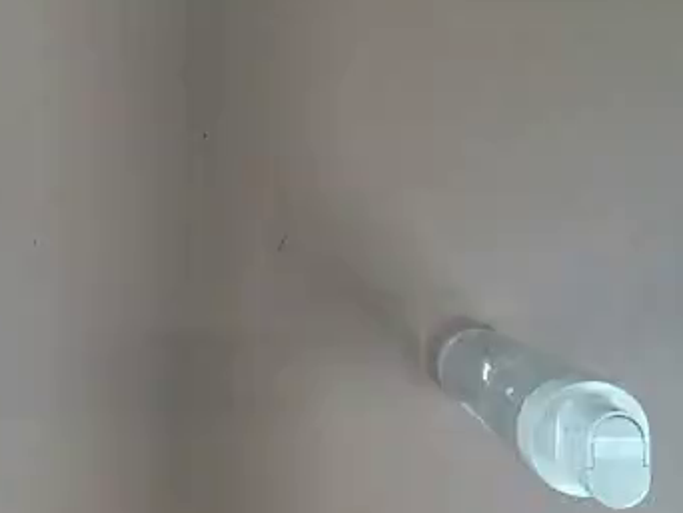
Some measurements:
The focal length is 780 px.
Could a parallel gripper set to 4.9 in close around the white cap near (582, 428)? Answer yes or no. Yes.
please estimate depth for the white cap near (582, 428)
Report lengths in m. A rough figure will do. 0.37 m.
